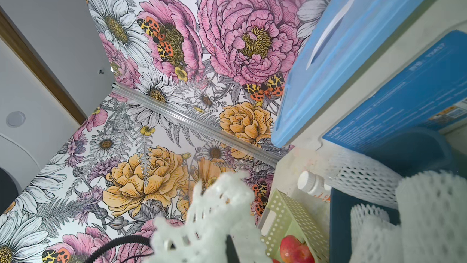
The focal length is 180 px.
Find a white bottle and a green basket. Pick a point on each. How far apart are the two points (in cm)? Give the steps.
White bottle: pixel (311, 182), depth ≈ 37.7 cm
Green basket: pixel (289, 207), depth ≈ 41.2 cm
Gap across the image ≈ 6.8 cm
Depth gap = 41.2 − 37.7 = 3.5 cm
Straight-line distance = √(gap across the image² + depth gap²) = √(6.8² + 3.5²) = 7.6 cm
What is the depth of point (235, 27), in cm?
53.3
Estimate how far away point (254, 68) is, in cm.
60.9
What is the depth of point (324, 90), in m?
0.233
